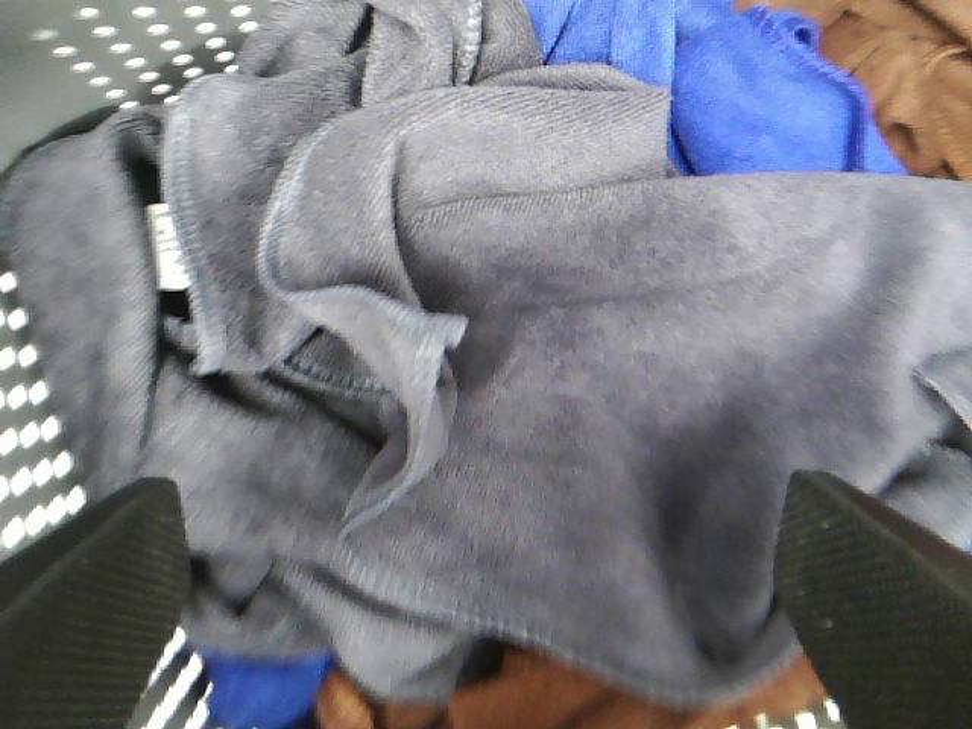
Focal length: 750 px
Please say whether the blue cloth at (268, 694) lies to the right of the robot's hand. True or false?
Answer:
false
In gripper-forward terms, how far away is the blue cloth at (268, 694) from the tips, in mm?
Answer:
The blue cloth at (268, 694): 69 mm.
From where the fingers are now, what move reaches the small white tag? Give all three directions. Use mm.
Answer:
Go 87 mm left, 11 mm up and 106 mm forward.
